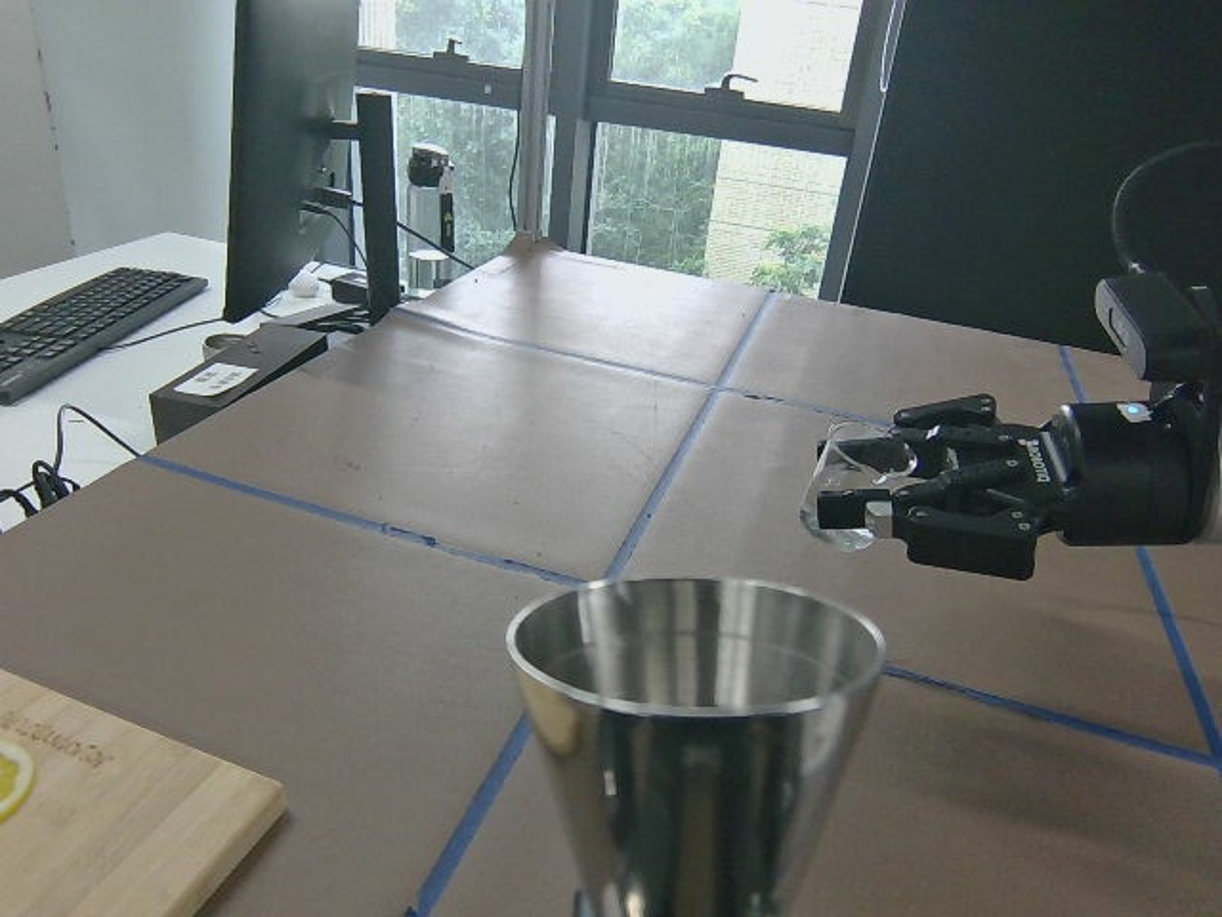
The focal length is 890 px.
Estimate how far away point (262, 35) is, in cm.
79.7
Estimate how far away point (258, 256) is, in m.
0.911
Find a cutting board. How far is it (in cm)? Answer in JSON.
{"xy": [134, 822], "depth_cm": 40.5}
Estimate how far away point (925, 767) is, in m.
0.510
